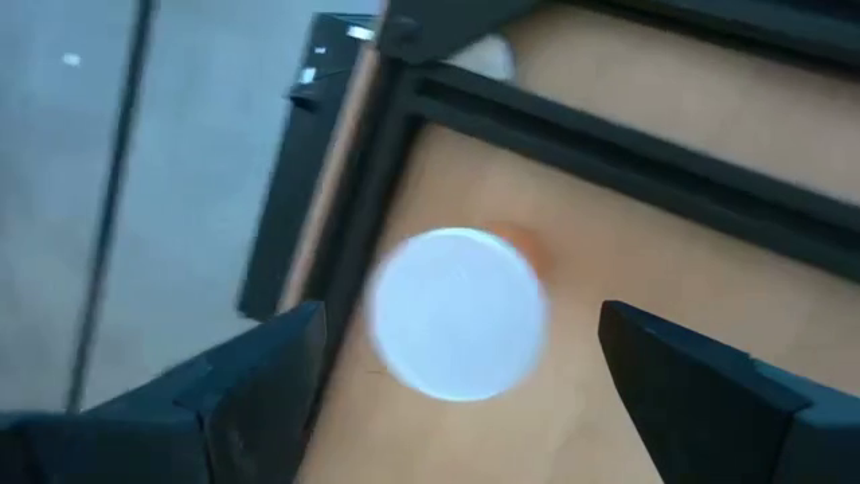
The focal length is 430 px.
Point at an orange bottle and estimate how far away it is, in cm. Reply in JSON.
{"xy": [460, 331], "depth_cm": 11.0}
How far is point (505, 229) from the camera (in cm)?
17.0
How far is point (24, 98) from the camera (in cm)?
136.4
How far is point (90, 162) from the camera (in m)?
1.298
